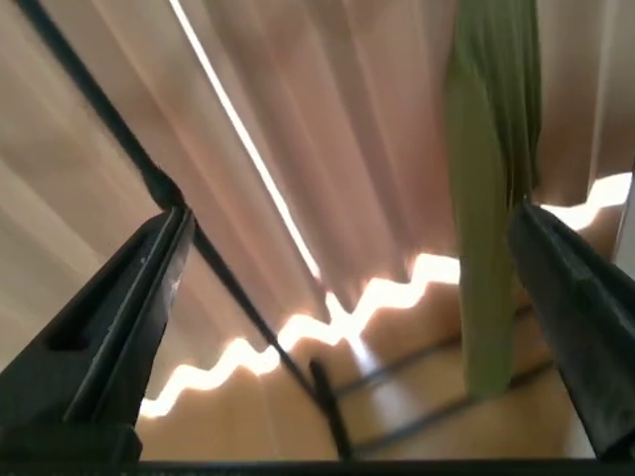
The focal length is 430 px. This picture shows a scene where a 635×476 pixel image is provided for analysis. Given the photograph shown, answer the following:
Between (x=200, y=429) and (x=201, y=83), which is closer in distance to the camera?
(x=201, y=83)

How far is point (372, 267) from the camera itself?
1.05m

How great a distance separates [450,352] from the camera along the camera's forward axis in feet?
3.44

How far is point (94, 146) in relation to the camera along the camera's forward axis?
69.0 cm

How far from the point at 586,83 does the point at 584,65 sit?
49 mm

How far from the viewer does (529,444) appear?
877 mm

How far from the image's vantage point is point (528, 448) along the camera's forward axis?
876 mm

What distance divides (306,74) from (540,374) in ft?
2.65

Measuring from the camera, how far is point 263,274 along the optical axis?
0.97 meters

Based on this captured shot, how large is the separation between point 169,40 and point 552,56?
0.69m

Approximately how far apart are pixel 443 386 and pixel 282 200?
57.5 cm

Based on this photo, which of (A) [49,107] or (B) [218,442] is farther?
(B) [218,442]

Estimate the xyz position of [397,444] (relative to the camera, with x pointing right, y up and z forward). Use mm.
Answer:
(178, -459, 949)

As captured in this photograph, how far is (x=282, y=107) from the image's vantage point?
725 mm

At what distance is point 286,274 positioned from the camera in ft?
3.23

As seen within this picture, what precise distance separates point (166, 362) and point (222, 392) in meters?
0.17

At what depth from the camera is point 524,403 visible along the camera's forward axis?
924mm

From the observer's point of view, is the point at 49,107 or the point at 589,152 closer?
the point at 49,107

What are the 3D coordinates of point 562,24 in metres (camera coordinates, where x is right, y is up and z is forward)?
(0.441, 0.384, 0.769)

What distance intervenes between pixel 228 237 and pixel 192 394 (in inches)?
21.73

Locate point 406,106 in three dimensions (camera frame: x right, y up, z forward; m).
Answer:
(0.166, 0.245, 0.800)
